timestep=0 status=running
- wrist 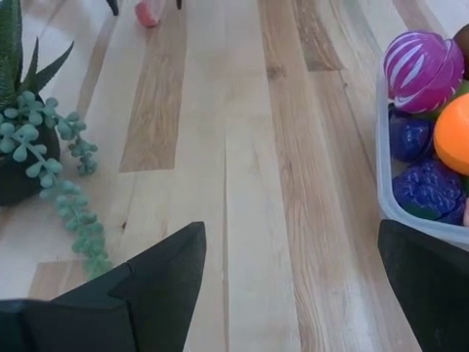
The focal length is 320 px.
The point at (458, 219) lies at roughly 7.1 in from the camera.
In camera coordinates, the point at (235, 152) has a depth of 10.9 in.
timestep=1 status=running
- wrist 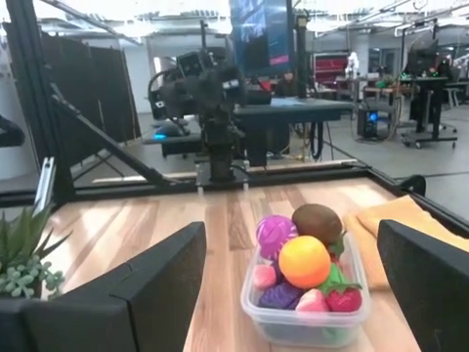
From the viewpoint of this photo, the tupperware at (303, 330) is 11.2 in away.
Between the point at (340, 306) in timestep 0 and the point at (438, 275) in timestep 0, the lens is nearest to the point at (438, 275) in timestep 0.
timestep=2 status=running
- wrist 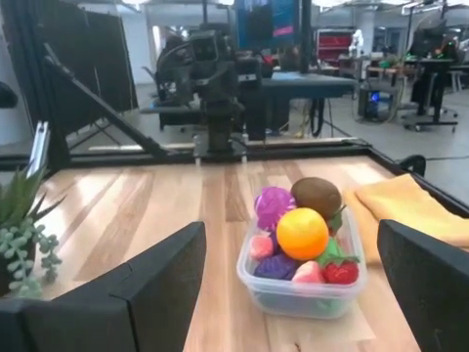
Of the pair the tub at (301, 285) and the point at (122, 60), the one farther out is the point at (122, 60).
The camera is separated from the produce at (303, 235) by 12.1 in.
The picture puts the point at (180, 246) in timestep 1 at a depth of 3.4 in.
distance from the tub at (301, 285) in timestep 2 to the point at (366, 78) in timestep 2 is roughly 208.0 in
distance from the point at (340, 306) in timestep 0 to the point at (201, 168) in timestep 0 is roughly 5.9 in
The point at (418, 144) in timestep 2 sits 146.0 in from the camera.
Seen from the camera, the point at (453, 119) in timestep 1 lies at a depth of 210.1 in.
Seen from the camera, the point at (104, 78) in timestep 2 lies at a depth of 170.2 in.
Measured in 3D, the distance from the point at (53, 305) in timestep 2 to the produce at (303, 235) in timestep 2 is 11.1 in.
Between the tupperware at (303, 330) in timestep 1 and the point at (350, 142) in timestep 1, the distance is 193.5 in.
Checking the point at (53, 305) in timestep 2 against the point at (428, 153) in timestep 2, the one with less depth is the point at (53, 305) in timestep 2.
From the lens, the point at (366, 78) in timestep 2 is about 191.6 in away.
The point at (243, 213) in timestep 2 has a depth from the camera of 20.2 in.
